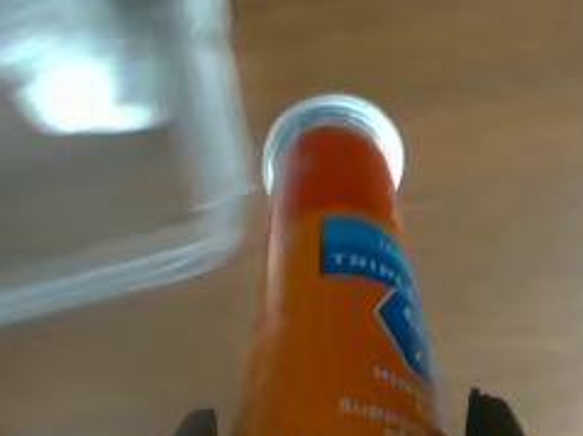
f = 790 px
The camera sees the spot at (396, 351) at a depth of 0.09 m.
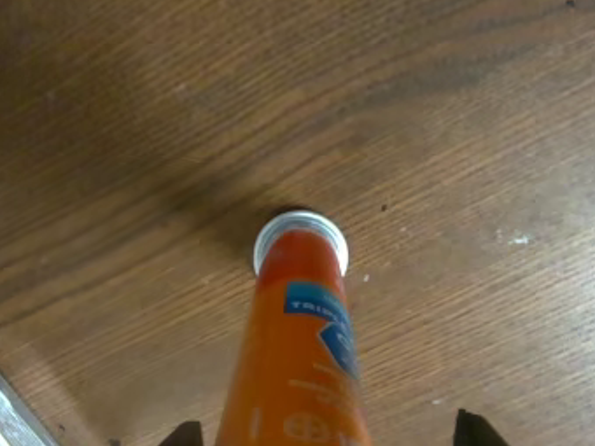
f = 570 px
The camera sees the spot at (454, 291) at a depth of 0.21 m.
